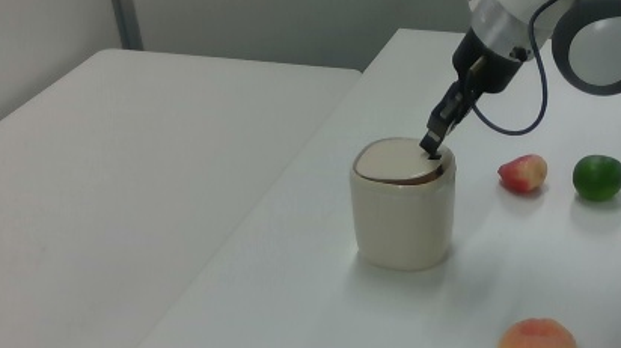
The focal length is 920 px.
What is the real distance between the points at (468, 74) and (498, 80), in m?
0.035
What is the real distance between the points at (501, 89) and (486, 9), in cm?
10.2
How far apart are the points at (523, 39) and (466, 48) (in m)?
0.074
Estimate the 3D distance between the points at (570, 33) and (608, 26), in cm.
3.8
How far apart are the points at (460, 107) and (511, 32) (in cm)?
11.9
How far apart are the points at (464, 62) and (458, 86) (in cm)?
2.9
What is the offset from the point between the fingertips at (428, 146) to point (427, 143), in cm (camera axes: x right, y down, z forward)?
-0.3, -0.1, -1.7
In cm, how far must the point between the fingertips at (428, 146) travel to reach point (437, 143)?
2.0
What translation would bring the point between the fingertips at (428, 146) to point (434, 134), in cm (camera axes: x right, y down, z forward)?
0.5, -1.1, -2.8
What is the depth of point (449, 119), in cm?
108.0
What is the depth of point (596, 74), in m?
0.909
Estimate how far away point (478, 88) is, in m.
1.069
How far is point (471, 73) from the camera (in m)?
1.062
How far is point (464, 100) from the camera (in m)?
1.081
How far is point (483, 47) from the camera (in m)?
1.055
